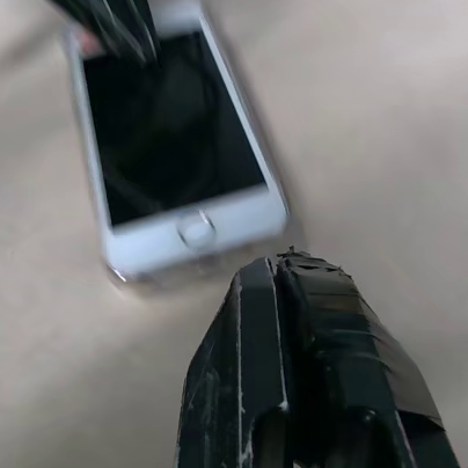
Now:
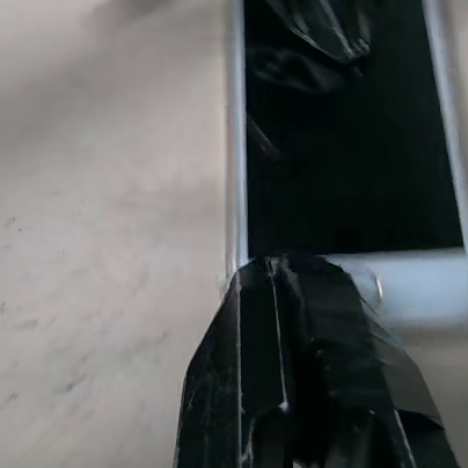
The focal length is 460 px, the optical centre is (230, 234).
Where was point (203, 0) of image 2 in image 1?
[59, 103]
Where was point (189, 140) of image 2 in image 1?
[62, 194]
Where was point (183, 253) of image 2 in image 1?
[69, 269]
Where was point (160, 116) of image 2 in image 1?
[39, 183]
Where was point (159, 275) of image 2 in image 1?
[53, 288]
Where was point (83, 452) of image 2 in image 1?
[11, 429]
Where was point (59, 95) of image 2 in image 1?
out of view
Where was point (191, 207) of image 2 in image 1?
[70, 237]
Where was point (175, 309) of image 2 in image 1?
[68, 308]
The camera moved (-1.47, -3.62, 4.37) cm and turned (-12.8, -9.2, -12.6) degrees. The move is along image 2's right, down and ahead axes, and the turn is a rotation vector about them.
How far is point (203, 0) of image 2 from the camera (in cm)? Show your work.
Match in image 1: (59, 103)
Lens distortion: small
Corrected for the turn = (59, 103) rotated by (12.8, 9.2, 12.6) degrees = (171, -38)
Parallax in y = -38 - 0 = -38 px
Pixels from centre = -38 - 234 = -272 px
Depth = (focal length · move down - pixels from centre · move ahead) / parallax = (460 · (-3.62) - (-272) · 4.37) / (-38) = (-1665.2 - (-1188.64)) / (-38) = -476.56 / (-38) = 12.5 cm
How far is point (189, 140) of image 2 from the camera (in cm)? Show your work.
Match in image 1: (62, 194)
Lens distortion: small
Corrected for the turn = (62, 194) rotated by (12.8, 9.2, 12.6) degrees = (159, 63)
Parallax in y = 63 - 140 = -77 px
Pixels from centre = 63 - 234 = -171 px
Depth = (focal length · move down - pixels from centre · move ahead) / parallax = (460 · (-3.62) - (-171) · 4.37) / (-77) = (-1665.2 - (-747.27)) / (-77) = -917.93 / (-77) = 11.9 cm
